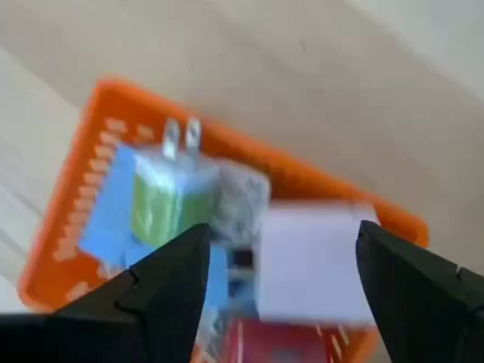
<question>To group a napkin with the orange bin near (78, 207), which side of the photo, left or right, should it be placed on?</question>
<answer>Left.</answer>
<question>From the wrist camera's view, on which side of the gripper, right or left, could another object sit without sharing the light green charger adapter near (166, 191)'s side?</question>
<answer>Right.</answer>
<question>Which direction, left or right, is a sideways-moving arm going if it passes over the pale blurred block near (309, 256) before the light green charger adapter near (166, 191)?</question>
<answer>Left.</answer>
